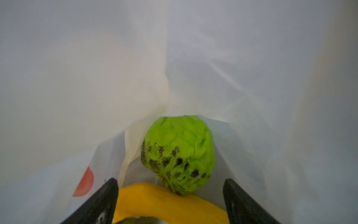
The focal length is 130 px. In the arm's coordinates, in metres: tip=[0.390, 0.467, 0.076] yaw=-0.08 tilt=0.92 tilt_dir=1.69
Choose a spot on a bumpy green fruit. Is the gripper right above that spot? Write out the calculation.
Bumpy green fruit: pixel (180, 151)
Going straight down, the gripper lands at: (175, 182)
Error right in the picture ≈ 0.006 m
Error up in the picture ≈ 0.024 m
Picture right, in the arm's axes = (cos(yaw), sin(yaw)) = (cos(-0.08), sin(-0.08)) = (0.997, -0.080)
Picture up, in the arm's axes = (-sin(yaw), cos(yaw)) = (0.080, 0.997)
Move = error right * picture right + error up * picture up = 0.006 * (0.997, -0.080) + 0.024 * (0.080, 0.997) = (0.008, 0.023) m
Target = tip + move = (0.390, 0.467) + (0.008, 0.023) = (0.398, 0.490) m
Distance to move = sqrt(0.008^2 + 0.023^2) = 0.024 m
Lined up (within 0.02 m)? 0.024 >= 0.02, so no
